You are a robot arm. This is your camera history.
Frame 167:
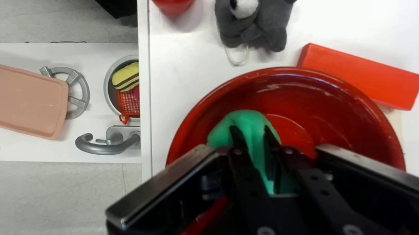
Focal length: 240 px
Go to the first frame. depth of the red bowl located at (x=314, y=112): 185 millimetres.
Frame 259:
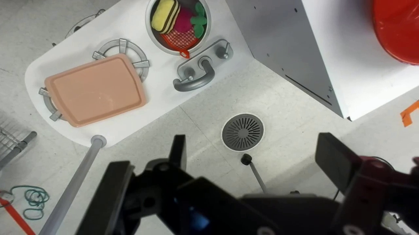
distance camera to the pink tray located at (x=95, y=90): 620 millimetres.
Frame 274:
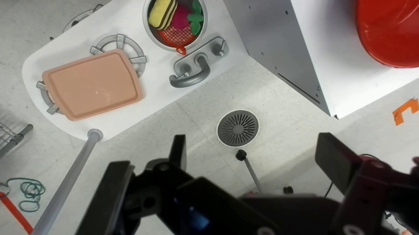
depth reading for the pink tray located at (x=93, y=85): 630 millimetres.
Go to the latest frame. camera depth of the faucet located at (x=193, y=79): 519 millimetres.
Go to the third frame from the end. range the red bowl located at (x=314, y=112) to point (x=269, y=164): 65 millimetres.
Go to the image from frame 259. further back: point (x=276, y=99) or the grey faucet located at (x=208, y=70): Point (x=276, y=99).
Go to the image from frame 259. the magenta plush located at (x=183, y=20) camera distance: 618 millimetres.
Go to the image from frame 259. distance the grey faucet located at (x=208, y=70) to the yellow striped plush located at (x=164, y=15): 176 millimetres.
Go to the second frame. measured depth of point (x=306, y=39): 294 millimetres.
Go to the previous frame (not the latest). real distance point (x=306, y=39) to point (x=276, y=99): 917 millimetres.
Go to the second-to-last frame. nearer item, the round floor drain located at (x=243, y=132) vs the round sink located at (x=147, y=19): The round sink.
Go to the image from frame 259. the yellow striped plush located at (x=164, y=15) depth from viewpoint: 585 millimetres.
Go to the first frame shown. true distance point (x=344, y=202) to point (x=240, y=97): 114 millimetres.
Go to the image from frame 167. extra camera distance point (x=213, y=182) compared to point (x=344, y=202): 36 millimetres.
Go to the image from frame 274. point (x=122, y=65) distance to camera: 615 millimetres.
